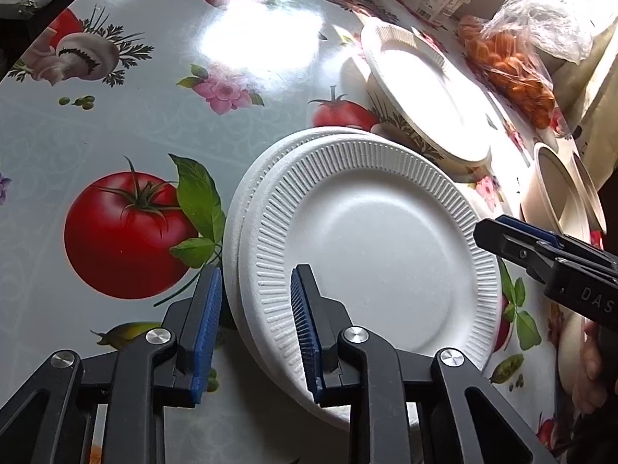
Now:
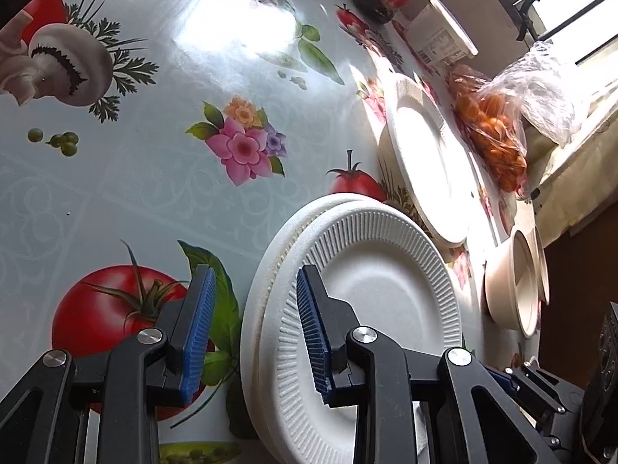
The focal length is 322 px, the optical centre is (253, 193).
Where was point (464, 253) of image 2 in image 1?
[490, 177]
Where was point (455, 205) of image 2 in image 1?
[469, 131]
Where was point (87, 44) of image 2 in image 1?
[99, 42]
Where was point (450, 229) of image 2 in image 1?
[464, 151]
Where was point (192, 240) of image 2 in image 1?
[180, 152]
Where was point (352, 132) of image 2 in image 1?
[335, 73]
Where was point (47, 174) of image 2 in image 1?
[72, 121]
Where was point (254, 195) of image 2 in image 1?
[235, 120]
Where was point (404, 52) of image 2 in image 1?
[401, 12]
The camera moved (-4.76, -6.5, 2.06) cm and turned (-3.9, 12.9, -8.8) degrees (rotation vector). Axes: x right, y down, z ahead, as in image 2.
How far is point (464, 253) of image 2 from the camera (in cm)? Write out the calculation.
In image 1: (490, 177)
Lens distortion: too large to triangulate
Depth: about 27.9 cm
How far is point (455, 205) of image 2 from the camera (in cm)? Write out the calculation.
In image 1: (469, 131)
Lens distortion: too large to triangulate
Depth: about 29.2 cm
